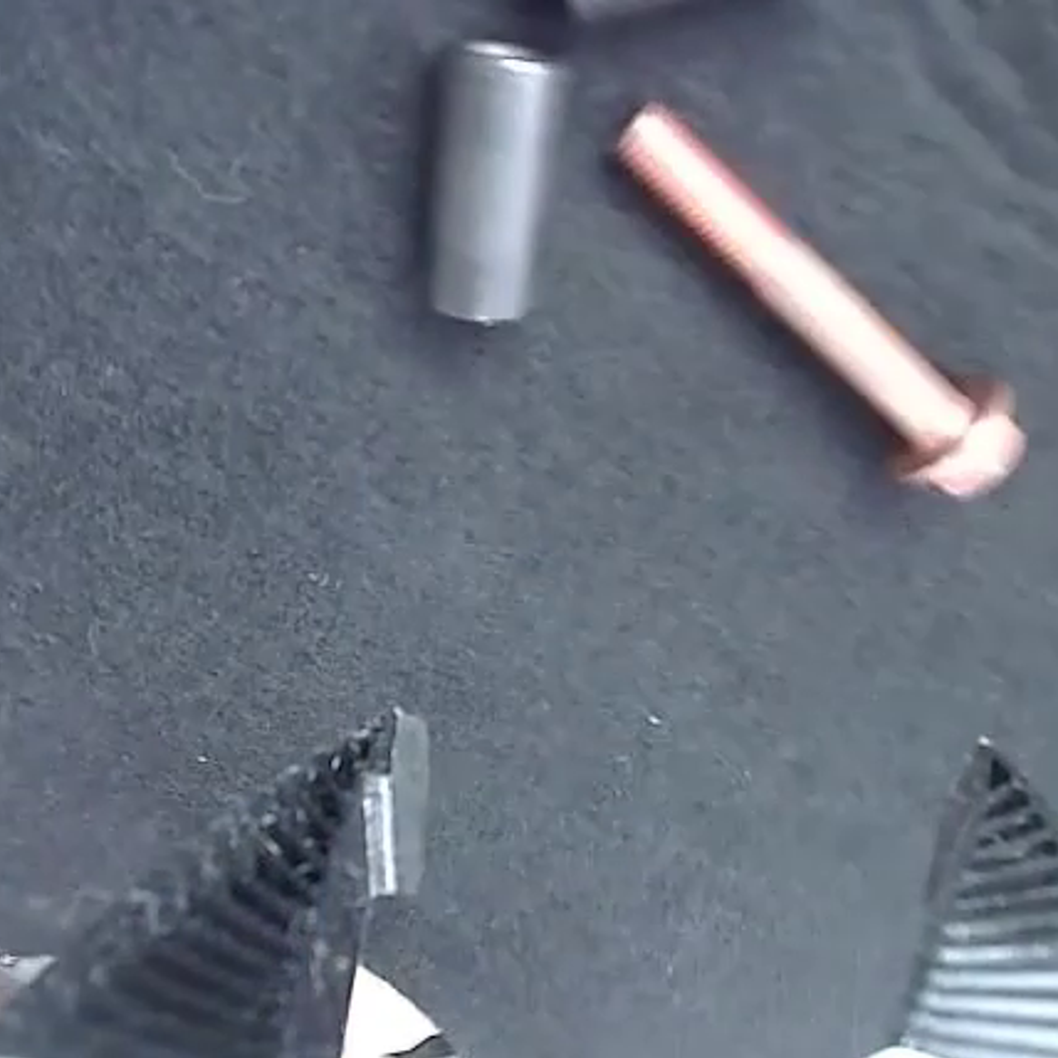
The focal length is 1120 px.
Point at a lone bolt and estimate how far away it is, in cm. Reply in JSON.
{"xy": [819, 297], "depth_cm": 16.9}
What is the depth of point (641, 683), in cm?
21.5
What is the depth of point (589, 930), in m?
0.247
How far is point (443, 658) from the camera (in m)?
0.215
